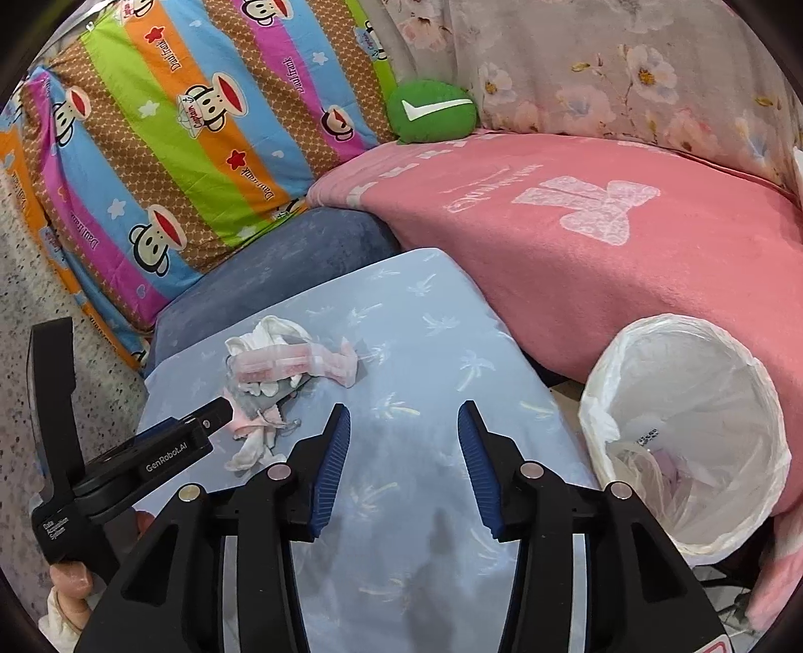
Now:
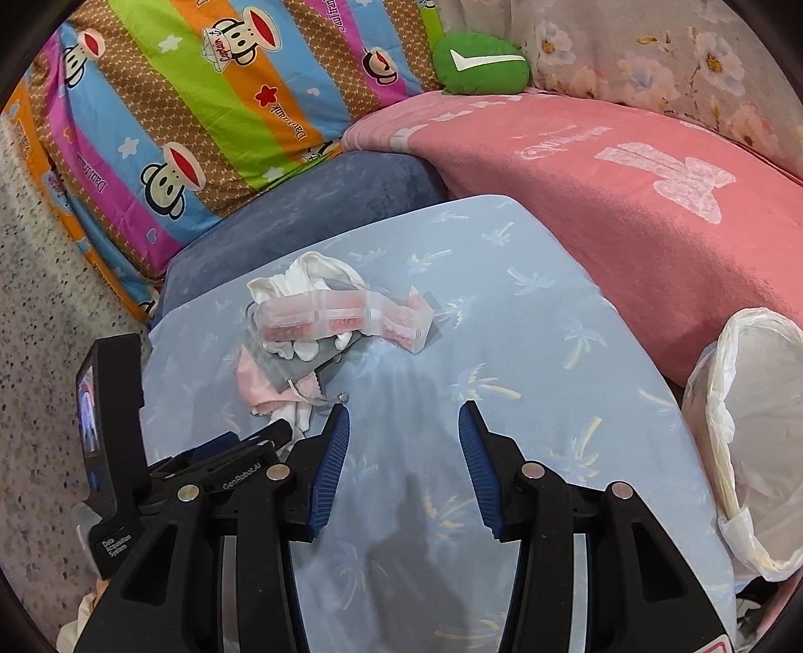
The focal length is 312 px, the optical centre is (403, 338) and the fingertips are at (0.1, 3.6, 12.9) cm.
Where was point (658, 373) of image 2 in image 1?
[545, 387]
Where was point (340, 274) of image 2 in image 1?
[292, 331]
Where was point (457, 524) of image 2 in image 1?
[372, 506]
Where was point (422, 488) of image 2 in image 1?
[350, 482]
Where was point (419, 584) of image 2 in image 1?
[347, 551]
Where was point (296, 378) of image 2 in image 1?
[263, 409]
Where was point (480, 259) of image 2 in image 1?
[403, 310]
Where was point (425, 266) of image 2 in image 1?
[360, 319]
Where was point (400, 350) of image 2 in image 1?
[337, 386]
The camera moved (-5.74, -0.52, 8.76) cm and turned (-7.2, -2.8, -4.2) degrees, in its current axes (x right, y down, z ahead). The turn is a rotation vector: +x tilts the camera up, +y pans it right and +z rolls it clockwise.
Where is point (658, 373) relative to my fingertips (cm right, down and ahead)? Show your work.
Match in image 1: (545, 387)
Lens distortion: too large to triangulate
Depth ≈ 18.3 cm
Right of the camera ≈ 20.0 cm
Down from the camera ≈ 2.8 cm
Offset = (right, down, depth) − fingertips = (20.0, 2.8, 18.3) − (0.1, 3.6, 12.9) = (19.9, -0.8, 5.4) cm
Between the fingers? no
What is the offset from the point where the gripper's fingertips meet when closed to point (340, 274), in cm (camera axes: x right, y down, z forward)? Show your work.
Match in image 1: (292, 331)
Lens distortion: too large to triangulate
Depth ≈ 25.9 cm
Right of the camera ≈ -5.5 cm
Down from the camera ≈ -5.4 cm
Offset = (right, down, depth) − fingertips = (-5.5, -5.4, 25.9) − (0.1, 3.6, 12.9) = (-5.6, -9.0, 13.0) cm
Between the fingers? no
